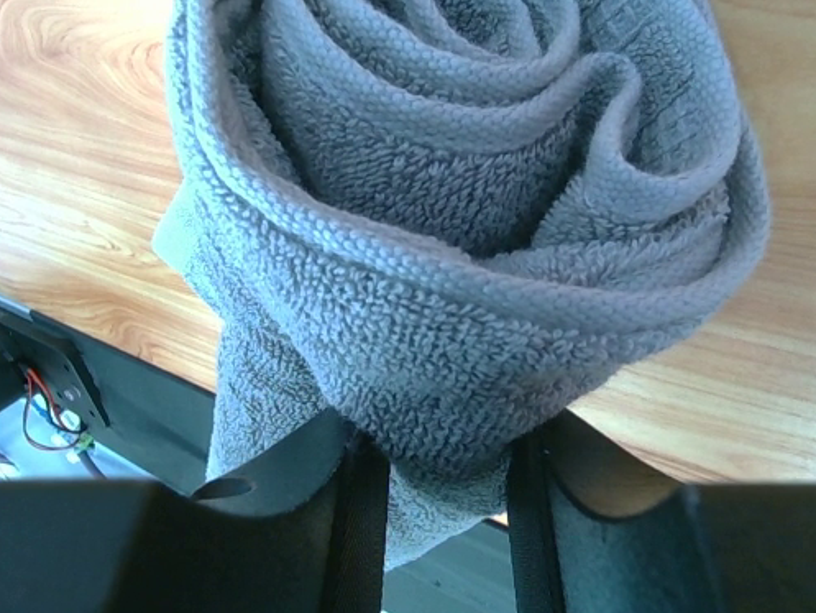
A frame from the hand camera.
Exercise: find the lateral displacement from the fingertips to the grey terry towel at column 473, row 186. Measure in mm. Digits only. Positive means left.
-4

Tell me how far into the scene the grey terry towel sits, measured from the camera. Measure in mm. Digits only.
102

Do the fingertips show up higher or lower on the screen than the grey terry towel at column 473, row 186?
lower

